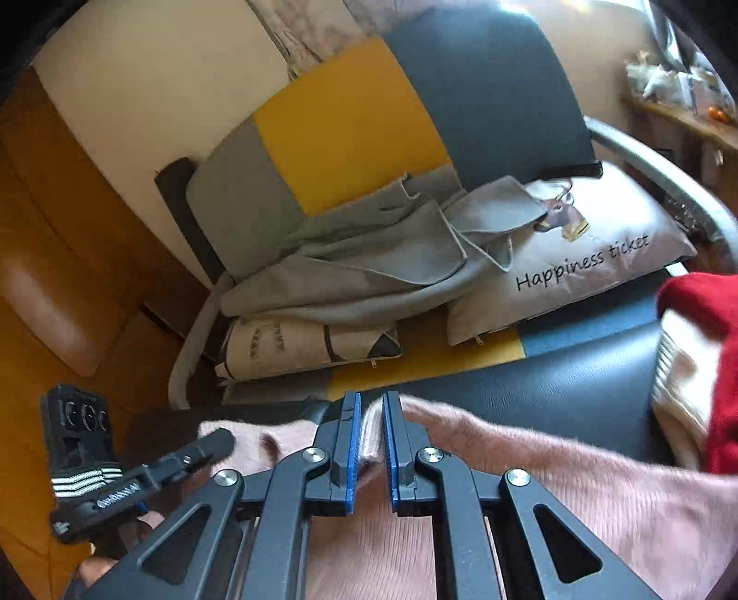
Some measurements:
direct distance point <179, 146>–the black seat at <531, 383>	114.5 centimeters
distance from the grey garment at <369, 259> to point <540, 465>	44.7 centimeters
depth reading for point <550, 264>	37.2 centimeters
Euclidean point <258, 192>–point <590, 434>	76.2 centimeters
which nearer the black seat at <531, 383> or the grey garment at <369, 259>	the black seat
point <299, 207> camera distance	63.1 centimeters
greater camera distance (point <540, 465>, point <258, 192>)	point <258, 192>
